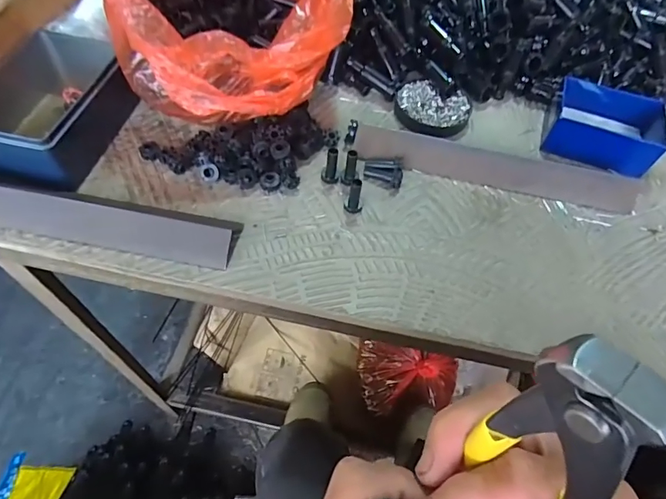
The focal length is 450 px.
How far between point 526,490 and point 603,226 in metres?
0.367

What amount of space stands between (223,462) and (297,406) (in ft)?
0.860

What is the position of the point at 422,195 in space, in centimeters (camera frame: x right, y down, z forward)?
(8.9, -5.3, 44.6)

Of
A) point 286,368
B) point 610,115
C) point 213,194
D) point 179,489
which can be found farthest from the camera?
point 286,368

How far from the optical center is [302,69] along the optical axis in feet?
1.355

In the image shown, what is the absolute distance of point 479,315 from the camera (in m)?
0.373

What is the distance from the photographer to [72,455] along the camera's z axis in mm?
1065

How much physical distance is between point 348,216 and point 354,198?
0.063 feet

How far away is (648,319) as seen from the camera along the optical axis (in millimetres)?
386

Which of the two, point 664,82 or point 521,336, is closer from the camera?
point 521,336

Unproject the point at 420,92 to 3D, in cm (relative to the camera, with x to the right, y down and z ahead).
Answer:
(10.1, -18.1, 51.7)

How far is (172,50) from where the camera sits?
1.206 feet

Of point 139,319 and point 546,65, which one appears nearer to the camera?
point 546,65

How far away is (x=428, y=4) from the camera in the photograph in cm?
54.3

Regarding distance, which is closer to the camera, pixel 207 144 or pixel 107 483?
pixel 207 144

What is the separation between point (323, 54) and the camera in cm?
42.4

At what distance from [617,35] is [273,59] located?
473 mm

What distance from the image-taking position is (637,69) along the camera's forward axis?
579 mm

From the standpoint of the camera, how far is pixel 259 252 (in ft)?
1.291

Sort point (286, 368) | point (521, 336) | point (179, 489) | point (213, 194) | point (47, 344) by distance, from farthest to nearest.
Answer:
point (47, 344), point (286, 368), point (179, 489), point (213, 194), point (521, 336)

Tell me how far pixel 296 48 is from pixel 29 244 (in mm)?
293

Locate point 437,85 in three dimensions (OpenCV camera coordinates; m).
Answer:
(0.122, -0.191, 0.522)

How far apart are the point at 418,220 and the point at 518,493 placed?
0.300 m
